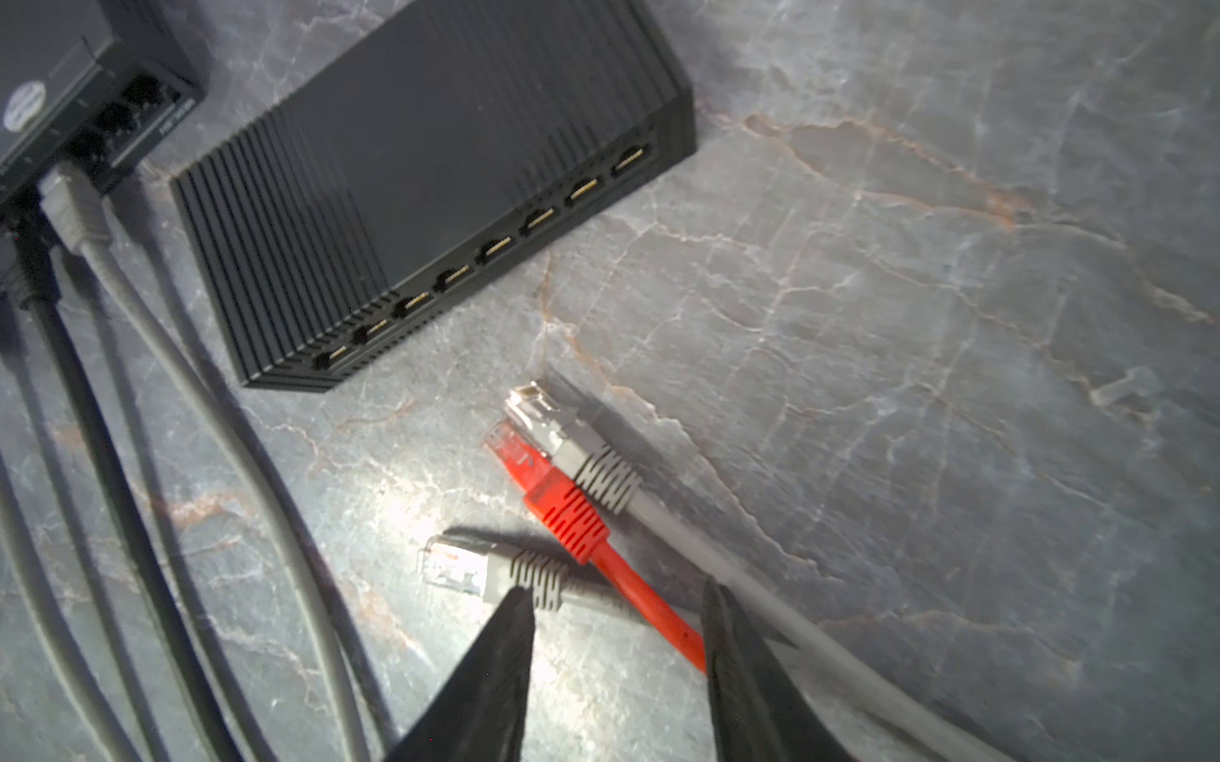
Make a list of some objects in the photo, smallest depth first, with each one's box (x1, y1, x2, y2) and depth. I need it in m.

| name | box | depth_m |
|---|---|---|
| black network switch | [173, 0, 695, 391] | 0.112 |
| red ethernet cable | [485, 421, 706, 672] | 0.113 |
| gray ethernet cable | [505, 382, 1013, 762] | 0.113 |
| gray ethernet cable | [419, 535, 644, 623] | 0.120 |

